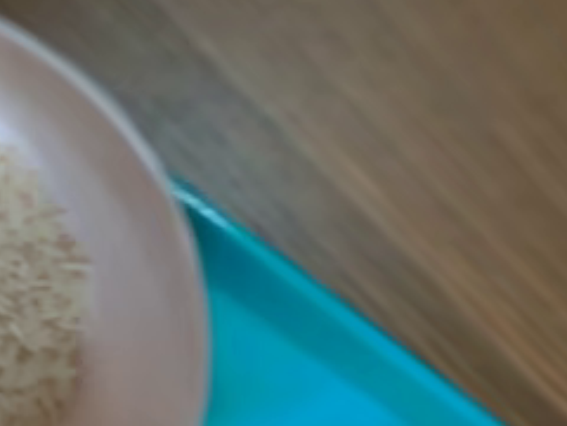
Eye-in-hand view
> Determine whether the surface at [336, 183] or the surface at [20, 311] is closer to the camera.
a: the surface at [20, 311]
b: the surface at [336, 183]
a
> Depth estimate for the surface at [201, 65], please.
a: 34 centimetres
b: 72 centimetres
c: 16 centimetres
c
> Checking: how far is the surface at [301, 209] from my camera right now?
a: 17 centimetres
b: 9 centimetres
a
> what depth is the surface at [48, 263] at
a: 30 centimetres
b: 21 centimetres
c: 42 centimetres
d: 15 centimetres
d
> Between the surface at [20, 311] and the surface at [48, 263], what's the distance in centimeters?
1 centimetre
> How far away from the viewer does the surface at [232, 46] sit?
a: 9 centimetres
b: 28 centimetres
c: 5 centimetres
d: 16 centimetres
d
